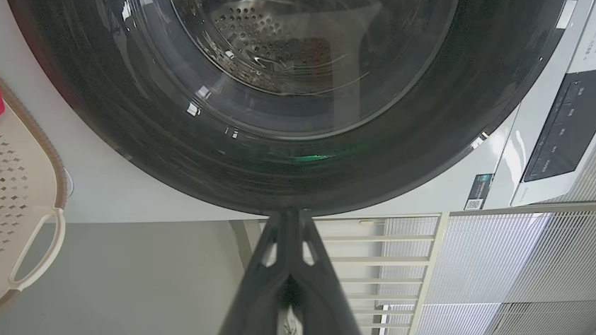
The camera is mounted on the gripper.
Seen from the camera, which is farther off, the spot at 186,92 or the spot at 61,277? spot at 61,277
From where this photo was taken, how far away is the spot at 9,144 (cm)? 41.0
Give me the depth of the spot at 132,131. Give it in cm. 38.3
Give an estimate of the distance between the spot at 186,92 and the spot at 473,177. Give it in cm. 35.6
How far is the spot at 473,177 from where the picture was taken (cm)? 41.9
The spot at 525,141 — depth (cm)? 38.4
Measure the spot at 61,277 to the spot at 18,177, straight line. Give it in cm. 29.7
